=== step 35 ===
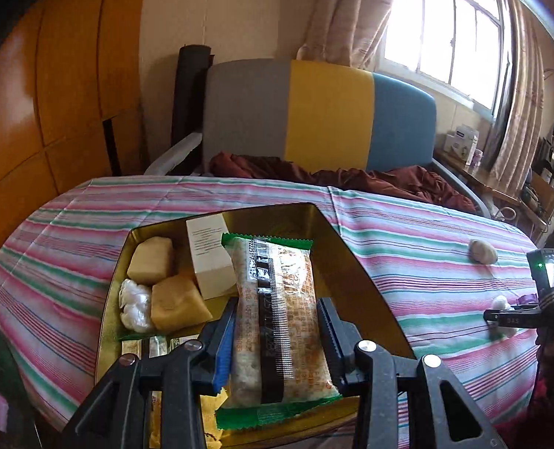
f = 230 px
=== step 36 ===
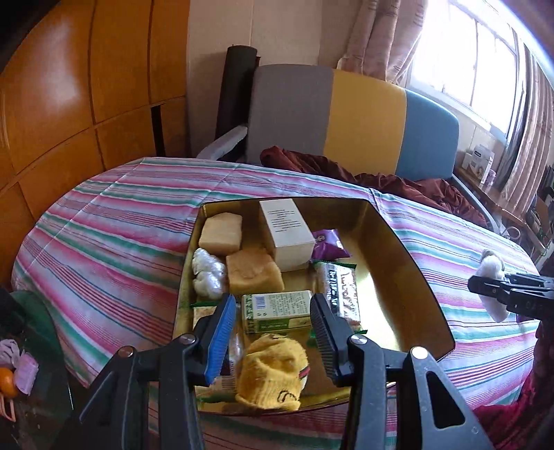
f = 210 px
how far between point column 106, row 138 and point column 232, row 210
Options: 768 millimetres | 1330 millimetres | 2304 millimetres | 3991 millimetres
768 millimetres
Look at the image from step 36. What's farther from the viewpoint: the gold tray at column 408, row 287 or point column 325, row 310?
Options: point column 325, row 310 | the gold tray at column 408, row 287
the gold tray at column 408, row 287
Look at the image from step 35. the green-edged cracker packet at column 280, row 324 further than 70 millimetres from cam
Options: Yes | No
Yes
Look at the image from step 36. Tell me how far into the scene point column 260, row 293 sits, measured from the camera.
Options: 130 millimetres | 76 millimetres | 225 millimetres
225 millimetres
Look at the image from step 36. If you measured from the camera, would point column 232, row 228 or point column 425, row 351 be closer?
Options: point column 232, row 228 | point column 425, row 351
point column 425, row 351
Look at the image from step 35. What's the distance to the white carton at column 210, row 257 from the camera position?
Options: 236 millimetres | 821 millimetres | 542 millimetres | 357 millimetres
236 millimetres
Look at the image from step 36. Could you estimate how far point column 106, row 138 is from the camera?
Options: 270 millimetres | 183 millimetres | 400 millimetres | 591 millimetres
591 millimetres
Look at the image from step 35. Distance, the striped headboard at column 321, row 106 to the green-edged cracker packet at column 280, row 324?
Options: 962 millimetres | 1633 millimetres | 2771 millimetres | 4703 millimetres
962 millimetres
